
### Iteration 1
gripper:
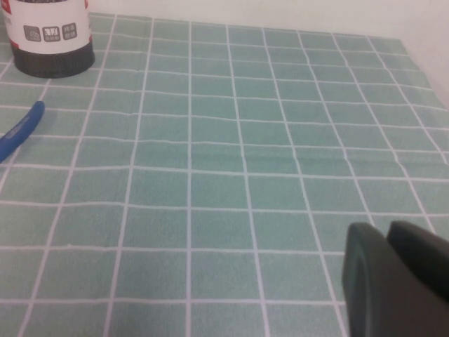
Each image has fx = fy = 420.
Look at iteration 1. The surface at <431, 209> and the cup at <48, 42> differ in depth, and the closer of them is the surface at <431, 209>.

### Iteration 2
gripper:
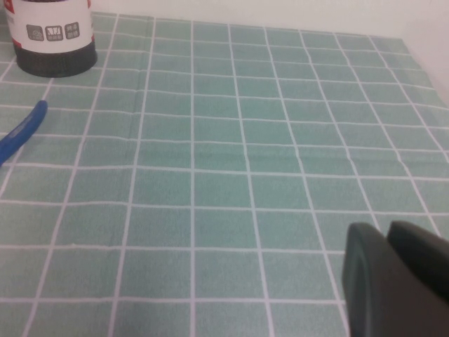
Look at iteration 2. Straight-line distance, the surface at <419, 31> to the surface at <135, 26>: 375 mm.

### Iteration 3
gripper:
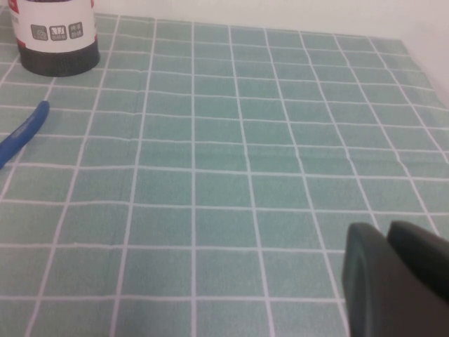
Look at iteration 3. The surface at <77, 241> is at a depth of 283 mm.
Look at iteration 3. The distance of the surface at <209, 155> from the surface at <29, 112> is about 164 mm.
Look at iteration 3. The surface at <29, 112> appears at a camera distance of 376 mm.
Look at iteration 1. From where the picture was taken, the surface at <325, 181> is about 353 mm away.
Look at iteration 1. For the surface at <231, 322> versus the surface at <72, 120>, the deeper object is the surface at <72, 120>.
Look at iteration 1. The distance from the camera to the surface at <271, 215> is 318 mm.
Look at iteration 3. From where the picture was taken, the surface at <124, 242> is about 286 mm away.
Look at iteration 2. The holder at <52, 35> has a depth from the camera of 392 mm.
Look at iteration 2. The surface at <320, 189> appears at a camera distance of 345 mm.
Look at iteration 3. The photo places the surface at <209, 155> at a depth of 362 mm.
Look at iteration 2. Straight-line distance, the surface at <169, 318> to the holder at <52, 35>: 284 mm.
